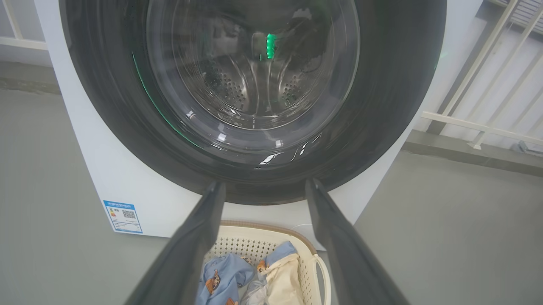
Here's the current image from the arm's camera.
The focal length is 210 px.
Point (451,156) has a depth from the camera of 45.3 inches.
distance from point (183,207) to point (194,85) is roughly 10.3 inches
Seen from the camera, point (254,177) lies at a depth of 14.4 inches.
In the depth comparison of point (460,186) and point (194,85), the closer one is point (194,85).
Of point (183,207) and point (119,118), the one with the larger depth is point (183,207).
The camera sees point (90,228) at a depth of 20.0 inches.
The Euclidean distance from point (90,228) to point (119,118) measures 15.3 inches.
